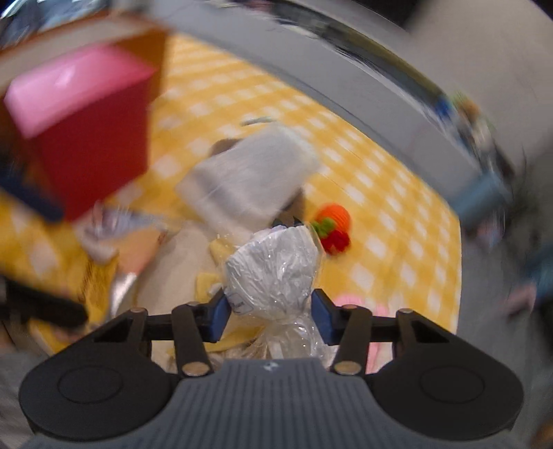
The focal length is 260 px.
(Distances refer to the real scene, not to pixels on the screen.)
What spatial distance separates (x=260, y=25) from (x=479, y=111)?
5.077 ft

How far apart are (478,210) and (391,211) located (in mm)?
1253

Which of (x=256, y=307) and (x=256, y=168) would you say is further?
(x=256, y=168)

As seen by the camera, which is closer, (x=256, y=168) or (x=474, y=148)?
(x=256, y=168)

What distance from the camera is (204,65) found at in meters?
0.44

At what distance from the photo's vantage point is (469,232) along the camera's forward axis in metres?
1.25

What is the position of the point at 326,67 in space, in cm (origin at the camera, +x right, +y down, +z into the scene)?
(33.6, -103.4, 134.7)

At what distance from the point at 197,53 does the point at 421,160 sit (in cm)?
143.8

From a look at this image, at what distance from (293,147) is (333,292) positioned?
16.4cm

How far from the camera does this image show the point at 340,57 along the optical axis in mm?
1260

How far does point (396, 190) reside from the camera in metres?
0.42

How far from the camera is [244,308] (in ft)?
0.42

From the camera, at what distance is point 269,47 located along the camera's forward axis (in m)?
1.43

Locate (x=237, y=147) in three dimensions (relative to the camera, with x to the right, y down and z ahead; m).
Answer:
(-0.036, -0.090, 0.261)

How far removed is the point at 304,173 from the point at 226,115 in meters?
0.19

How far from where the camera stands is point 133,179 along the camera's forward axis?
0.25 m

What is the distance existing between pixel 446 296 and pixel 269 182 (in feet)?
1.06

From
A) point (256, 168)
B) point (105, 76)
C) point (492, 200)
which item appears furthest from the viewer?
point (492, 200)

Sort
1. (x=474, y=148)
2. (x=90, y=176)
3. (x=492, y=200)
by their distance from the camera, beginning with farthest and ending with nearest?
(x=474, y=148) > (x=492, y=200) > (x=90, y=176)

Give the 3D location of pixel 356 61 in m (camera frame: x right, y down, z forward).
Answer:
(0.523, -1.067, 1.292)

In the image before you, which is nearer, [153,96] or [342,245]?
[342,245]

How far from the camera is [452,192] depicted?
136.3cm

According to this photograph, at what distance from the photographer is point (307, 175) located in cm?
26.6
